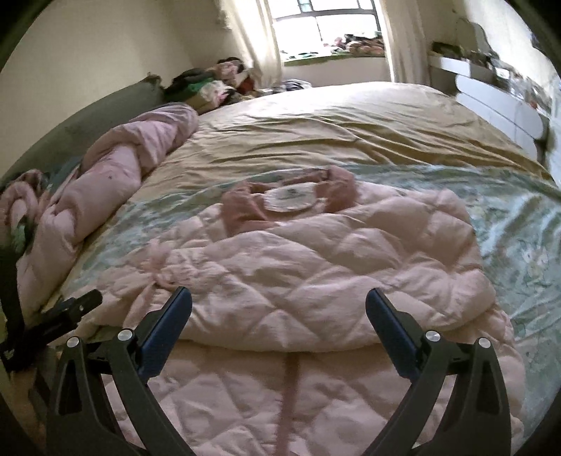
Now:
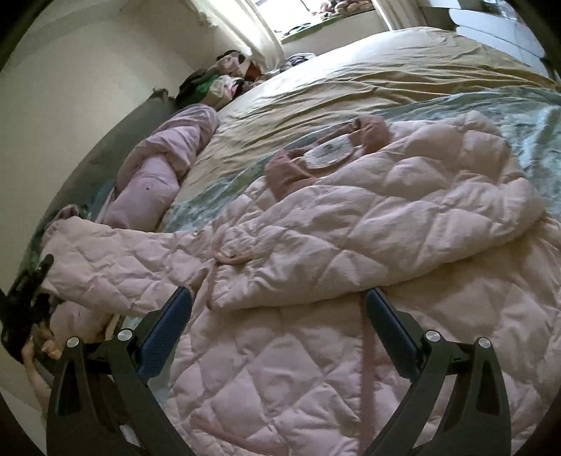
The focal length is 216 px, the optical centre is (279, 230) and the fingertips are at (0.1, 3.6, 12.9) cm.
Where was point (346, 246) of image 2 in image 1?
[282, 306]
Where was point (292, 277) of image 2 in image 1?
[224, 324]
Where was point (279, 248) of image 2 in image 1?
[217, 290]
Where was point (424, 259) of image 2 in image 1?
[356, 337]
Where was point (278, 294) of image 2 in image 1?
[208, 335]
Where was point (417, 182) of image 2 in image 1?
[368, 257]
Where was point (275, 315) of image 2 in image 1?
[203, 352]
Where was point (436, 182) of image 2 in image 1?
[388, 261]
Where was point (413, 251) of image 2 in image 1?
[346, 327]
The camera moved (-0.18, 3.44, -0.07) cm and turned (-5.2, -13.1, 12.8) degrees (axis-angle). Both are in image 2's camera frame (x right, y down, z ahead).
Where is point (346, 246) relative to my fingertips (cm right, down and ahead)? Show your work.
Match in image 1: (282, 306)
Lens distortion: too large to triangulate
Estimated depth ~ 20.5 cm
Right of the camera ~ 6.6 cm
Down from the camera ~ 1.5 cm
From the fingertips = (right, down, depth) - fingertips = (6.6, 1.5, 20.5) - (0.1, 3.6, 12.9) = (6.5, -2.1, 7.6) cm
Would the fingertips close on that exact spot? no
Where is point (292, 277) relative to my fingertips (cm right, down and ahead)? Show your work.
Match in image 1: (224, 324)
Lens distortion: too large to triangulate
Estimated depth ~ 21.4 cm
Right of the camera ~ 1.4 cm
Down from the camera ~ 4.8 cm
From the fingertips = (right, down, depth) - fingertips = (1.4, 4.8, 21.4) - (0.1, 3.6, 12.9) = (1.3, 1.2, 8.5) cm
Would the fingertips close on that exact spot? no
